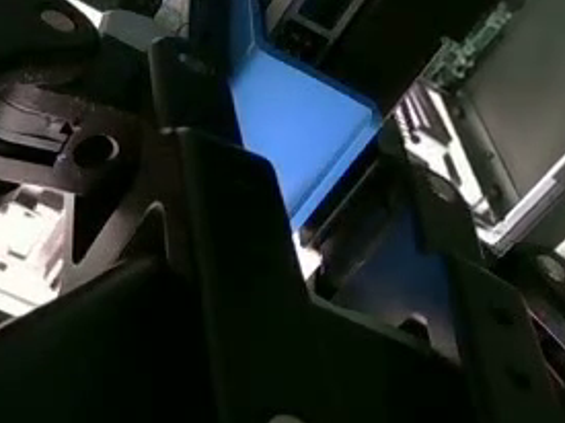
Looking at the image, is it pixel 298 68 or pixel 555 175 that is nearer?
pixel 298 68

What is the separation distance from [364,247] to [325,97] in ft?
0.080

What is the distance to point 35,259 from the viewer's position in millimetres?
582

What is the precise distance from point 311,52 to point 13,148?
5.5 centimetres

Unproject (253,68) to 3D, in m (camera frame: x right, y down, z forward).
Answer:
(-0.005, -0.023, 0.128)

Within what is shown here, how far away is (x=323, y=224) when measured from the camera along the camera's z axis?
139 mm

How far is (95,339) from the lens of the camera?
0.250ft

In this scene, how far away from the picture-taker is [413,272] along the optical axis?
11.5cm

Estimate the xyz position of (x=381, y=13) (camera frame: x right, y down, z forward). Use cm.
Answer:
(1.6, -3.2, 13.1)

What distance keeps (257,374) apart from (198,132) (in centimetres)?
3.4

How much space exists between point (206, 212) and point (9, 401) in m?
0.029

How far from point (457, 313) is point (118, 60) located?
5.7cm

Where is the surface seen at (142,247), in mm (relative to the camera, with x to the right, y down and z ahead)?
(-16, 4, 94)

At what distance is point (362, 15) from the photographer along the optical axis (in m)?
0.131

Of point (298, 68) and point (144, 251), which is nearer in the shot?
point (144, 251)

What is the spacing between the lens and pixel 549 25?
44.4 cm

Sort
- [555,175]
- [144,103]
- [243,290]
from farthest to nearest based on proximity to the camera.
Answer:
[555,175], [144,103], [243,290]

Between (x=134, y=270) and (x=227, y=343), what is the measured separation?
0.055 feet

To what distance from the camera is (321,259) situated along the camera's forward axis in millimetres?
136

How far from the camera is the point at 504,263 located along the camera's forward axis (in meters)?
0.129

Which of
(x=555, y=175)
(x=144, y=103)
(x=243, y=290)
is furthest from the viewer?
(x=555, y=175)

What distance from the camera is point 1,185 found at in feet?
0.340

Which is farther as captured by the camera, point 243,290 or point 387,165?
point 387,165
